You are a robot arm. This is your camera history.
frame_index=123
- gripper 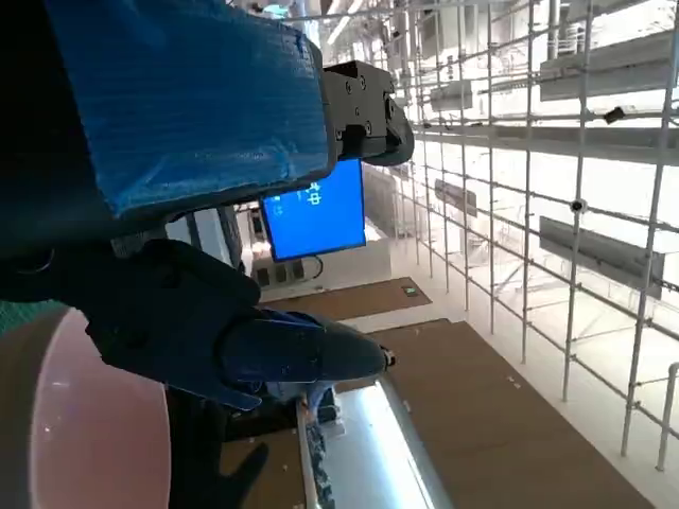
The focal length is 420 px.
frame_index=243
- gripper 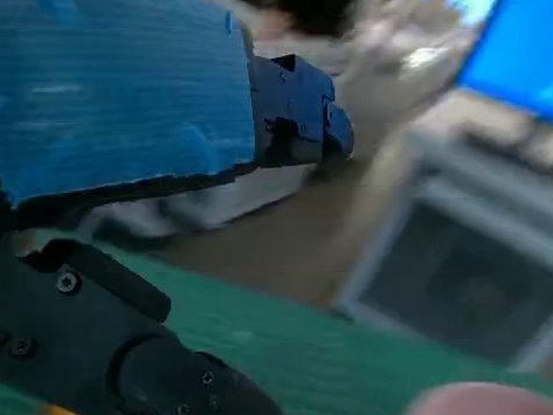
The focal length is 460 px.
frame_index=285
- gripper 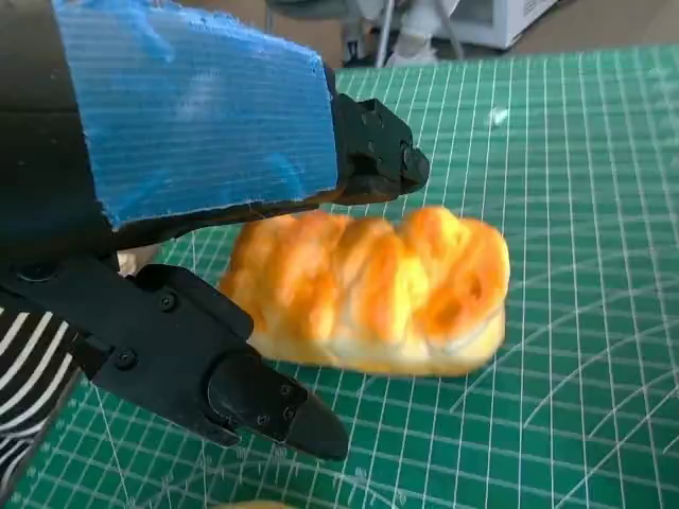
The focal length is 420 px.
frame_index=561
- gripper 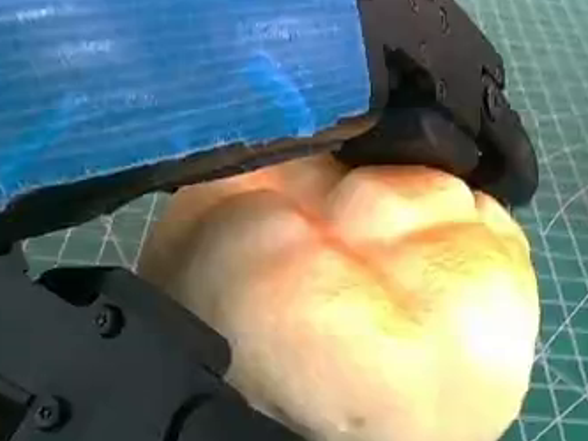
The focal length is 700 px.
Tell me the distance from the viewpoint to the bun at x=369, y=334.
Estimated at 0.3 ft.
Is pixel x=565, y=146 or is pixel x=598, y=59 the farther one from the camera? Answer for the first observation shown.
pixel x=565, y=146
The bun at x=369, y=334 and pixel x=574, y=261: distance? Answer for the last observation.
Around 0.4 ft.
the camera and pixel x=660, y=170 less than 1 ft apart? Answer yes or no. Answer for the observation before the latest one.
Yes.
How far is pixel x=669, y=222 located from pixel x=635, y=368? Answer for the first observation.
I'd say 2.9 ft.
